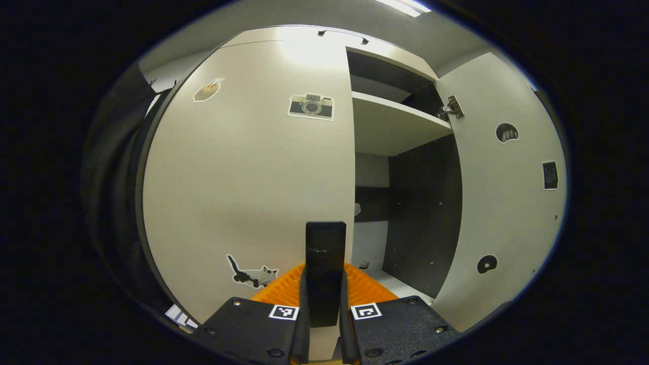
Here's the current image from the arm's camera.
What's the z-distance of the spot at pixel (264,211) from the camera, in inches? 5.7
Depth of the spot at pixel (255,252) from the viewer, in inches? 5.4
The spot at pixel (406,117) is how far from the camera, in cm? 21.8
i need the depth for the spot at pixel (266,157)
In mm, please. 149
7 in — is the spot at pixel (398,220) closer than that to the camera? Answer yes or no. No
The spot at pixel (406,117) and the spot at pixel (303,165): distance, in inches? 7.7
